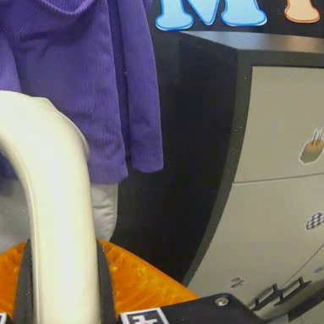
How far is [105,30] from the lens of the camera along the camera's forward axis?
8.94 inches

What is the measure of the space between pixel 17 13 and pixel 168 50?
0.635 meters

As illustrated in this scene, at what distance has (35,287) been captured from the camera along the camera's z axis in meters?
0.094

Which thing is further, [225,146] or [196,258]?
[196,258]

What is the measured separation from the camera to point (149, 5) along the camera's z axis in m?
0.287

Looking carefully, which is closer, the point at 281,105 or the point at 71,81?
the point at 71,81

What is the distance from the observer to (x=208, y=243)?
1.264ft

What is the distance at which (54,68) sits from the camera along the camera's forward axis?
8.99 inches

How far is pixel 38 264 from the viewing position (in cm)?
10.0

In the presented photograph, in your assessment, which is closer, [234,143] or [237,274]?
[234,143]

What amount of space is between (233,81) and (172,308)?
0.233 m

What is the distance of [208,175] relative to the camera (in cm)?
36.0

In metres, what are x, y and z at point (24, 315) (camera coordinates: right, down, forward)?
(-0.037, 0.060, 0.070)

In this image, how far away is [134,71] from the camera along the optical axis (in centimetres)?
26.8

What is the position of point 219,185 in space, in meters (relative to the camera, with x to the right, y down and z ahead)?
(0.068, 0.032, 0.317)

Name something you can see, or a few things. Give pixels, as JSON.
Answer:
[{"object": "checkered sticker", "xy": [317, 220]}, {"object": "round sticker", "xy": [312, 147]}]

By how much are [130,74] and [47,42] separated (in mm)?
92

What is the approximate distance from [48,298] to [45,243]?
0.027 metres
